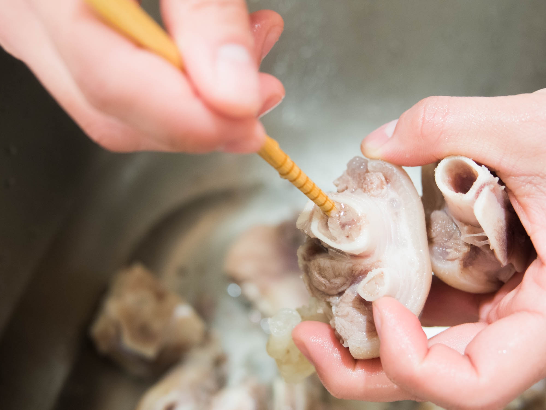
1. The raw pork bone located at (x=367, y=250) — depth? Give it in m. A rough figure will do.
0.15 m
2. How far are the spot at (x=467, y=142) and the raw pork bone located at (x=367, y=250) from each other? Give it in m. A rough figure will do.
0.05 m
3. dist the spot at (x=306, y=257) to the spot at (x=454, y=256)? Give it in m. A rough figure will do.
0.05 m
4. The spot at (x=145, y=108) — depth? Give it in m. A rough figure will do.
0.10 m
5. The spot at (x=467, y=142) is how far from the camera? Give it in m. A rough figure will do.
0.15 m
6. distance from camera to the spot at (x=306, y=257)? Give it in m. A rough figure will do.
0.17 m
7. Tell me the distance from the camera to the spot at (x=454, y=256). Give it in m. A rough figure will do.
0.16 m
